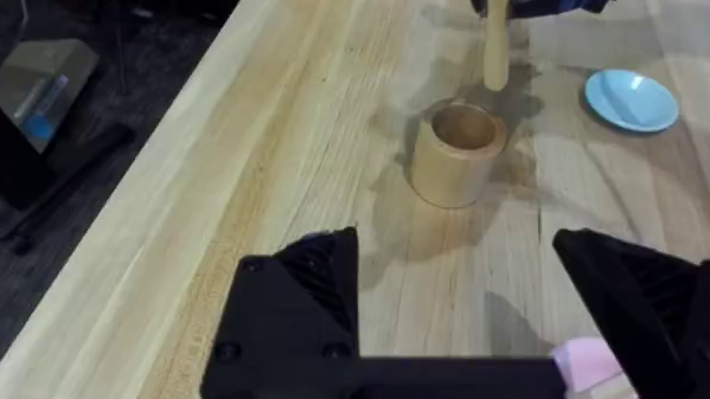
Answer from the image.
camera-nearest of the spot at pixel (512, 271) and the spoon at (494, 43) ... spoon at (494, 43)
sensor-to-spot at pixel (328, 295) distance (meters) ... 0.128
the cup at (456, 152) z-depth (meters) ... 0.280
the spoon at (494, 43) ↔ the cup at (456, 152) distance (meters) ... 0.073
3D dist the spot at pixel (307, 300) to the spot at pixel (512, 271) (meters) ... 0.212
